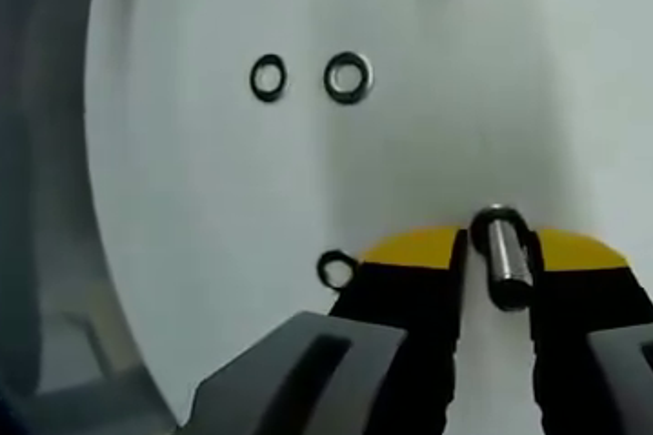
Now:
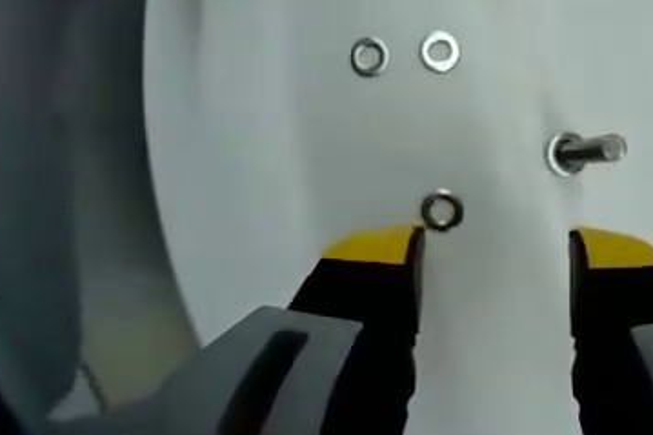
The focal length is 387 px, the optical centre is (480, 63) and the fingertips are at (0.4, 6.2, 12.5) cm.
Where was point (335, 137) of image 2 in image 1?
[232, 167]
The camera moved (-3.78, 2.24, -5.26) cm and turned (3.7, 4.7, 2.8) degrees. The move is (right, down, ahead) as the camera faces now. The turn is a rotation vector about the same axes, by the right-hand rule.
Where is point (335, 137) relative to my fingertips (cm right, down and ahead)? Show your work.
In image 1: (232, 167)
Lens distortion: too large to triangulate
Depth: about 16.9 cm
Right of the camera: about -6.8 cm
Down from the camera: about 3.4 cm
From the fingertips = (right, down, depth) - fingertips = (-6.8, 3.4, 16.9) - (0.4, 6.2, 12.5) = (-7.2, -2.8, 4.4) cm
Is that point where the fingertips would close? no
